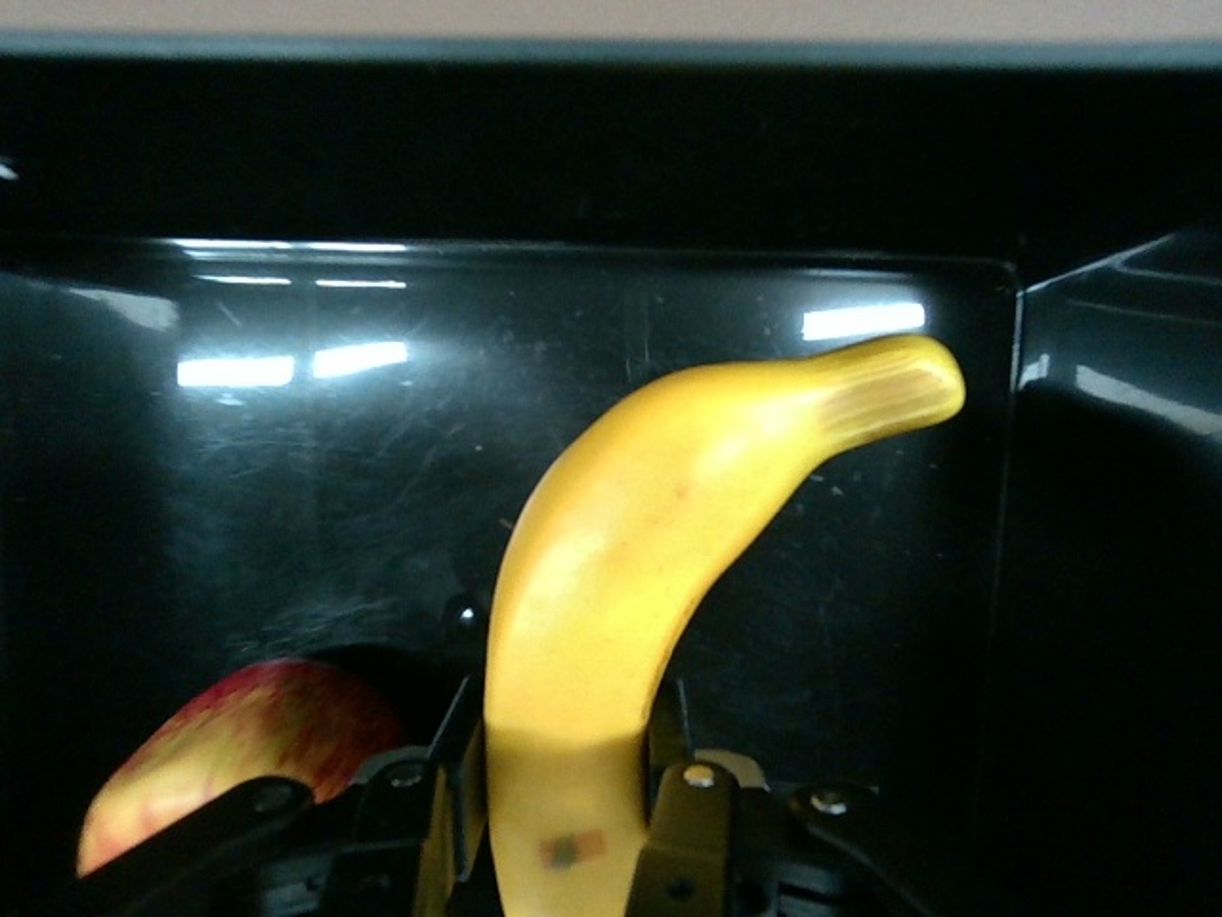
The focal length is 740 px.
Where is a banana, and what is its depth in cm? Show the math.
Location: (663, 491)
Edge pixels: (490, 832), (808, 357)
Apparent size = sqrt((808 - 490)^2 + (832 - 357)^2) = 572 px
Real size: about 10.9 cm
Distance = focal length * real size / apparent size = 740 * 10.9 / 572 = 14.1 cm
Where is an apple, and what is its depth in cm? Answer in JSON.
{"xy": [302, 721], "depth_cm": 17.6}
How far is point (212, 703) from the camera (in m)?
0.180
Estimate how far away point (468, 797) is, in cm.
12.8
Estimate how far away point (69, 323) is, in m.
0.217
